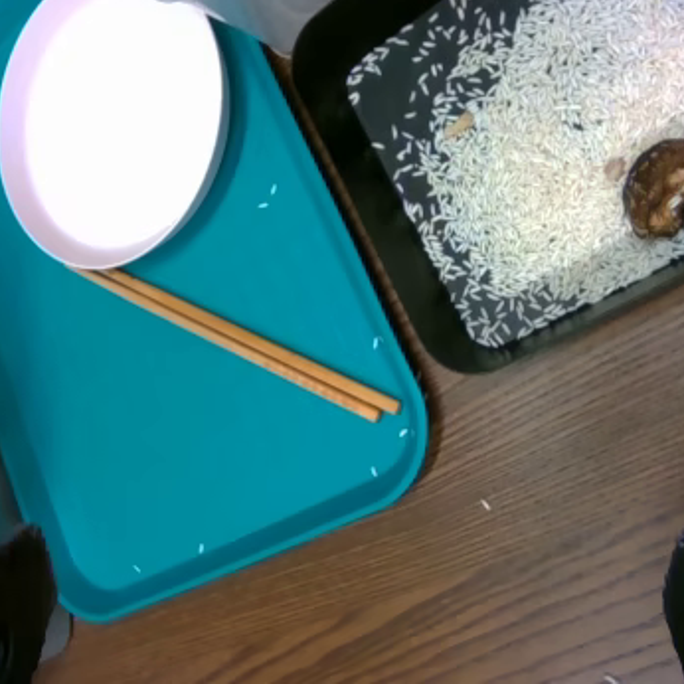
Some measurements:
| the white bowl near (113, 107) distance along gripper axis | 35 cm |
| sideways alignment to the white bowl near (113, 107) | left 16 cm |
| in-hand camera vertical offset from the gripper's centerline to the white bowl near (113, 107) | up 3 cm |
